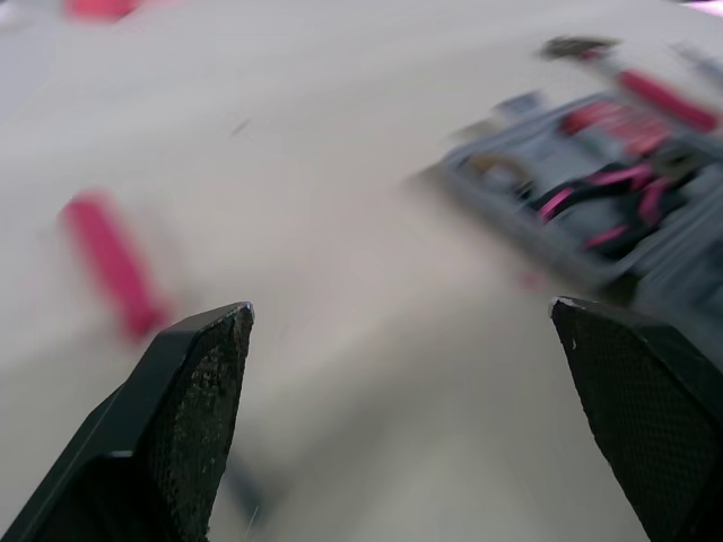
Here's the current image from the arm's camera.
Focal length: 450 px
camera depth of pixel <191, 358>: 0.067m
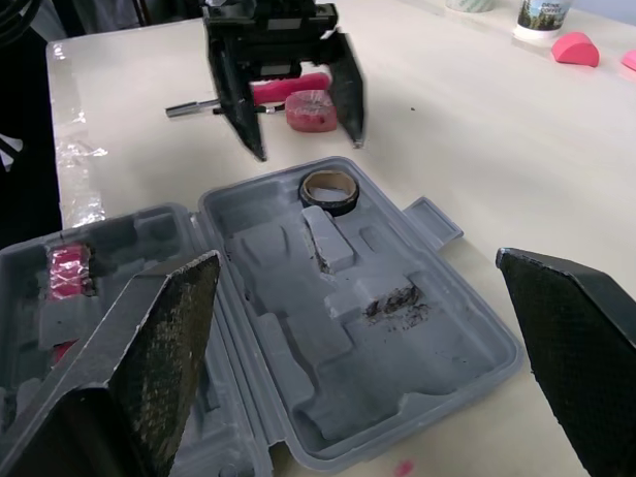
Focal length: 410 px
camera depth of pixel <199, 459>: 0.169m
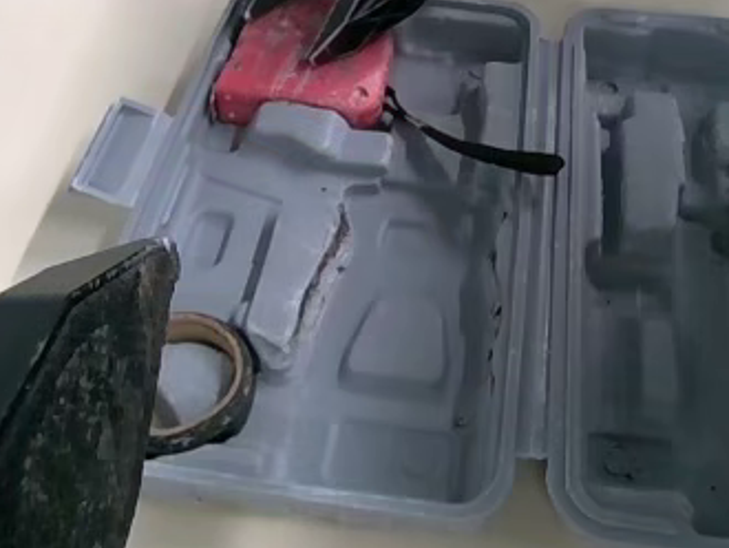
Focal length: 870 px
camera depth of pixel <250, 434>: 0.228m
